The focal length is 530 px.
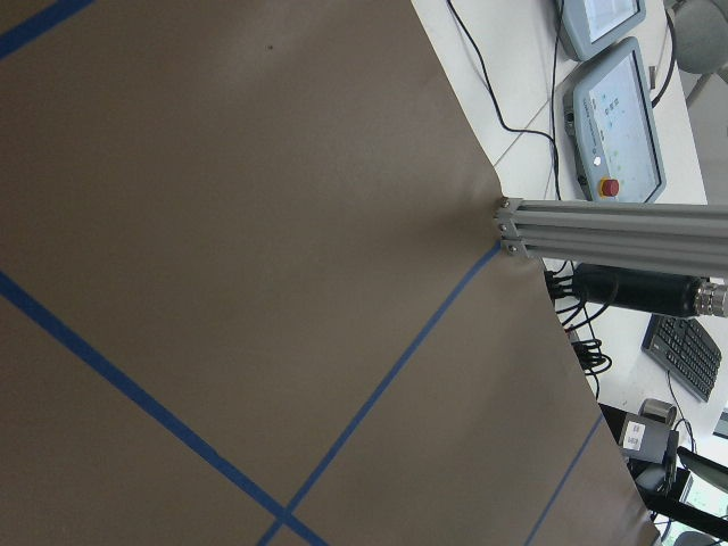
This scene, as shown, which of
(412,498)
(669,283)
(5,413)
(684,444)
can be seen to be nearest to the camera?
(5,413)

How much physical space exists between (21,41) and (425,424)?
47.7 cm

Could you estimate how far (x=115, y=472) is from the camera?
1.215 feet

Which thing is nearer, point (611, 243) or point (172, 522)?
point (172, 522)

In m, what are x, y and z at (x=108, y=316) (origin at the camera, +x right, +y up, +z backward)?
(-0.171, -0.028, -0.354)

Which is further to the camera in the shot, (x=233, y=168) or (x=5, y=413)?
(x=233, y=168)

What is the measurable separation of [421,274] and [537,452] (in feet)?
1.152

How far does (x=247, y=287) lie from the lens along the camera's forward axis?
1.361ft

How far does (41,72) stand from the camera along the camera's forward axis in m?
0.313

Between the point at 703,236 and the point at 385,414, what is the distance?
32.4 centimetres

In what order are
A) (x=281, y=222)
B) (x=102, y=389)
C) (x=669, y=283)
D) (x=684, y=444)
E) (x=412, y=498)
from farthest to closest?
(x=684, y=444) > (x=669, y=283) > (x=412, y=498) > (x=281, y=222) > (x=102, y=389)

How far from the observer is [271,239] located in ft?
1.384

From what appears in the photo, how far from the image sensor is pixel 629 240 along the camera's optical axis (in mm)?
485

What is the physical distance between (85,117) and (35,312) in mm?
125

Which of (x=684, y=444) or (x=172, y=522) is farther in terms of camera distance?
(x=684, y=444)

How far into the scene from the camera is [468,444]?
61.8cm

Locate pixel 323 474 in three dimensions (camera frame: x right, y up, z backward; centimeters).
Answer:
(-3.7, -18.5, -48.8)

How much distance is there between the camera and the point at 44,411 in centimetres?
33.8

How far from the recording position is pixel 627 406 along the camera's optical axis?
111.0 cm

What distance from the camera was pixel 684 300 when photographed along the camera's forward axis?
0.782 meters

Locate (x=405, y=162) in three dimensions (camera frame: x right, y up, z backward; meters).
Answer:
(0.039, 0.107, -0.498)

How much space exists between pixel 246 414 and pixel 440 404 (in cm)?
23.5

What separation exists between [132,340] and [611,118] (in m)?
0.818
